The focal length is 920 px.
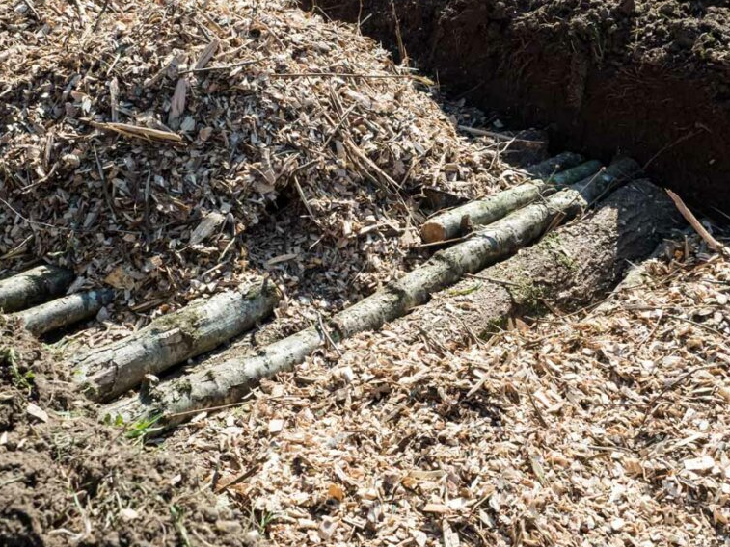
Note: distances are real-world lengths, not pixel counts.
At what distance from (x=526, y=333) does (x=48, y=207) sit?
8.05 feet

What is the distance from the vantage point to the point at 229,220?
176 inches

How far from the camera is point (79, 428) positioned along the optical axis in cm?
335

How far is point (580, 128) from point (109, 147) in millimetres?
3056

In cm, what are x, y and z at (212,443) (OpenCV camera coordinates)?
(-63, 71, 385)

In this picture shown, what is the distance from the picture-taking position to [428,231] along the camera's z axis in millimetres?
4917

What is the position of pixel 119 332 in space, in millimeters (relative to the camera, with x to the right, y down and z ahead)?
(-1110, 268, 4163)

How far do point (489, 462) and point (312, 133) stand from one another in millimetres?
1987

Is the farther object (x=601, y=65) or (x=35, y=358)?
(x=601, y=65)

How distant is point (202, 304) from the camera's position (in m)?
4.25

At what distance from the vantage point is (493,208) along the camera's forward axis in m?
5.18

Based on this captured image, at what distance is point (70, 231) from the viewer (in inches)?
174

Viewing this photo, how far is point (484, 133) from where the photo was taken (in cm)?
582

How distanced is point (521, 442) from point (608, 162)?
8.81 feet

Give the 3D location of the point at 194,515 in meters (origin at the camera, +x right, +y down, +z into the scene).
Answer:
(-0.58, 0.82, 3.15)

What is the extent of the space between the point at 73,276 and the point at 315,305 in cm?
116

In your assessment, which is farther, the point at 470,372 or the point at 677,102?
the point at 677,102

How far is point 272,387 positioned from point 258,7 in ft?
7.98

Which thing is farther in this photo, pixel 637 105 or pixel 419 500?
pixel 637 105

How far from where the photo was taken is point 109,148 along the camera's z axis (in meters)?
4.53

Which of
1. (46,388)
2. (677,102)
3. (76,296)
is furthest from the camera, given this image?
(677,102)

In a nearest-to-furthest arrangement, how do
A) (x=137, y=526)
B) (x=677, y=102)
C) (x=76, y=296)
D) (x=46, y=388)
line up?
(x=137, y=526) → (x=46, y=388) → (x=76, y=296) → (x=677, y=102)

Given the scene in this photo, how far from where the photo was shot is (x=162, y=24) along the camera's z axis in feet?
16.0
